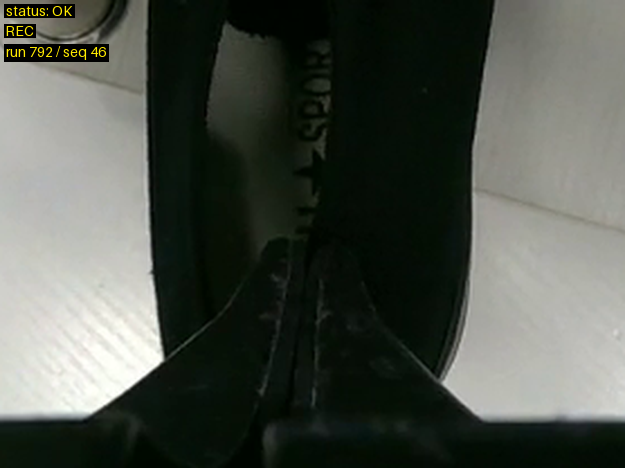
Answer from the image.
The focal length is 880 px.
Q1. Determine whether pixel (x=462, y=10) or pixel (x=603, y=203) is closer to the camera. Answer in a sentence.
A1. Between pixel (x=462, y=10) and pixel (x=603, y=203), the one more in the foreground is pixel (x=462, y=10).

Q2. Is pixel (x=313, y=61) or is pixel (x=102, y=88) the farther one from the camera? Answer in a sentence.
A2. Of pixel (x=313, y=61) and pixel (x=102, y=88), the camera is farther from pixel (x=102, y=88).

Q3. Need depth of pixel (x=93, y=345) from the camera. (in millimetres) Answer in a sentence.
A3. Relative to the camera, pixel (x=93, y=345) sits at a depth of 284 millimetres.

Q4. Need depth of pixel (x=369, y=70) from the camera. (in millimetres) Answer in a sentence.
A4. Pixel (x=369, y=70) lies at roughly 161 millimetres from the camera.

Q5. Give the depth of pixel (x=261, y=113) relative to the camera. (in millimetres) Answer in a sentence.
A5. Judging by eye, pixel (x=261, y=113) is 179 millimetres from the camera.

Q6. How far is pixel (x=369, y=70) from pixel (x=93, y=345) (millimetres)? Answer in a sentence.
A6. Taking depth into account, pixel (x=369, y=70) and pixel (x=93, y=345) are 160 millimetres apart.

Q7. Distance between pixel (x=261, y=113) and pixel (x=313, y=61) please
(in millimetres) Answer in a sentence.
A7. The direct distance between pixel (x=261, y=113) and pixel (x=313, y=61) works out to 15 millimetres.

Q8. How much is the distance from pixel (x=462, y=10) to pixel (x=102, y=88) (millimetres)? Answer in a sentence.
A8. The segment joining pixel (x=462, y=10) and pixel (x=102, y=88) has a length of 152 millimetres.

